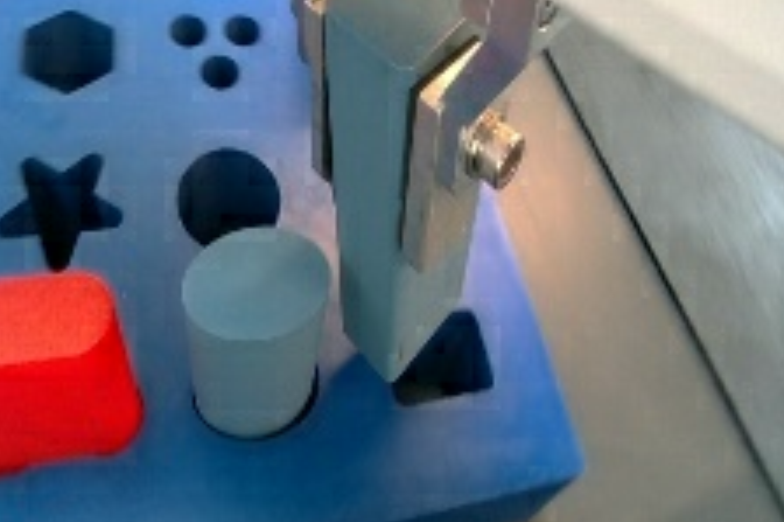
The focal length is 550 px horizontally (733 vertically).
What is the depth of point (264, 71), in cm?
26.6
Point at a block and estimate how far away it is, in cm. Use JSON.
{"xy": [12, 373], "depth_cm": 13.8}
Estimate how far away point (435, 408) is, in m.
0.21
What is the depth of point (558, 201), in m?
0.34
